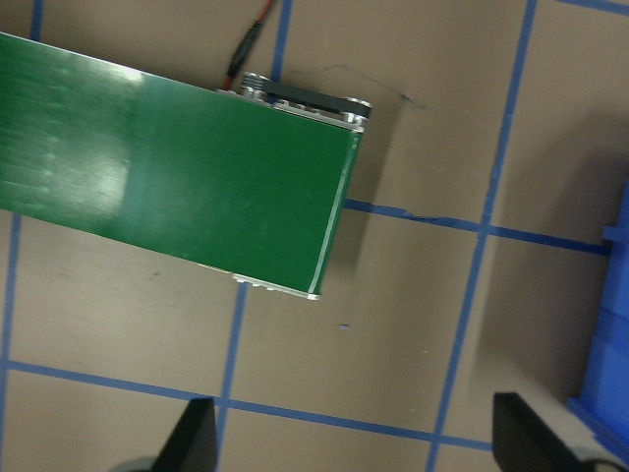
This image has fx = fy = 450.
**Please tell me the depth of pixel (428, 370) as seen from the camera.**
Roughly 50.0 cm from the viewpoint.

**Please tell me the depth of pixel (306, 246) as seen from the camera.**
Roughly 40.9 cm from the viewpoint.

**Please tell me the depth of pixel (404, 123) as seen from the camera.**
Roughly 46.3 cm from the viewpoint.

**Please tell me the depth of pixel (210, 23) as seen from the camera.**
Roughly 44.8 cm from the viewpoint.

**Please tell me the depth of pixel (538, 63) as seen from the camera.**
Roughly 45.4 cm from the viewpoint.

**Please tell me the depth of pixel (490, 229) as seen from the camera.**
Roughly 47.8 cm from the viewpoint.

